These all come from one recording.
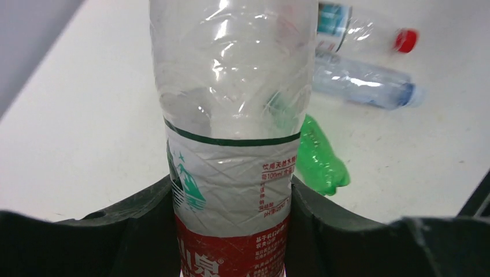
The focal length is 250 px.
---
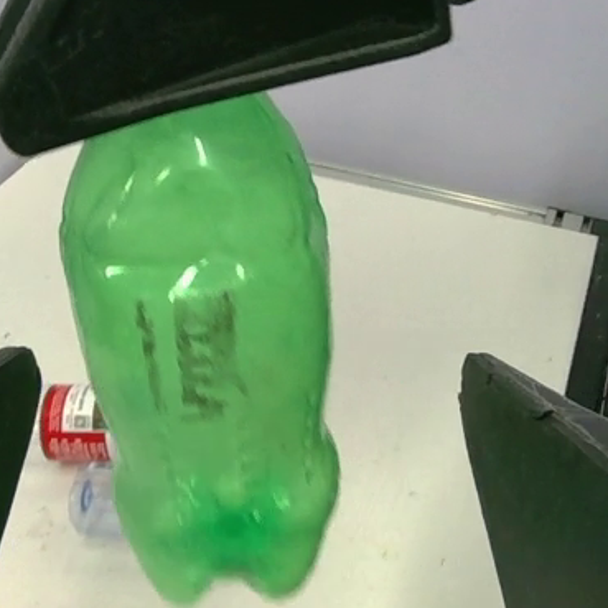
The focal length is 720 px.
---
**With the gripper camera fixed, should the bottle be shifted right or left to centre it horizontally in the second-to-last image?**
Left.

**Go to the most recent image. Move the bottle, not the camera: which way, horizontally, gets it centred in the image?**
Right.

